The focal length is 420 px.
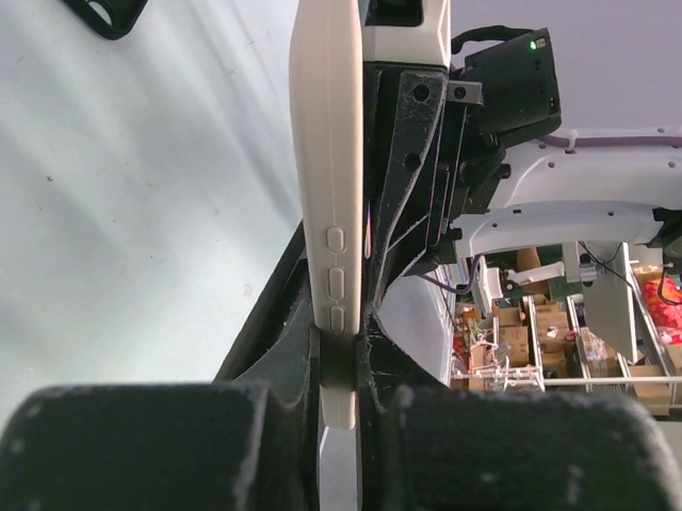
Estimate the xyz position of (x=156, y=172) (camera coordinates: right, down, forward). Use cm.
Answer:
(-13.4, -6.1, 29.3)

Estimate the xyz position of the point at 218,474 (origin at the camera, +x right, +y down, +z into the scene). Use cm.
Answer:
(-0.9, 1.6, 3.0)

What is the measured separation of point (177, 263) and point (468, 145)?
0.23 metres

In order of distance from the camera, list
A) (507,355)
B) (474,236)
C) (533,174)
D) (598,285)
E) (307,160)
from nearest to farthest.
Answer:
(307,160) < (533,174) < (474,236) < (598,285) < (507,355)

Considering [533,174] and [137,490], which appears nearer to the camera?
[137,490]

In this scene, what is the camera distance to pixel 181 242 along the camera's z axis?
30.6 centimetres

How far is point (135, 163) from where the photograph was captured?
0.28 metres

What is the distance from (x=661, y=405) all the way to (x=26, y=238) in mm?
4821

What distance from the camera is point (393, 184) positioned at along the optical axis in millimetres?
207

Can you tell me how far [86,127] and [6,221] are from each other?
78 mm

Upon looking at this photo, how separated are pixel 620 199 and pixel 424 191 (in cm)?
22.9

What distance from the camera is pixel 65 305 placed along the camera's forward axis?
0.22 m

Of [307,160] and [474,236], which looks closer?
[307,160]

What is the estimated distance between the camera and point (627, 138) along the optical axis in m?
0.33

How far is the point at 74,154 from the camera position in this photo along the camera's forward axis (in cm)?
24.1

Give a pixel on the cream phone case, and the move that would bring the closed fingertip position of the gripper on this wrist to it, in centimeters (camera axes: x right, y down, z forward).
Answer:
[328, 160], offset (-0.1, -3.5, -7.6)

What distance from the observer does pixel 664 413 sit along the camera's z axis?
3.73 metres

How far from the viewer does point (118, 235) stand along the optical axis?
0.26 meters
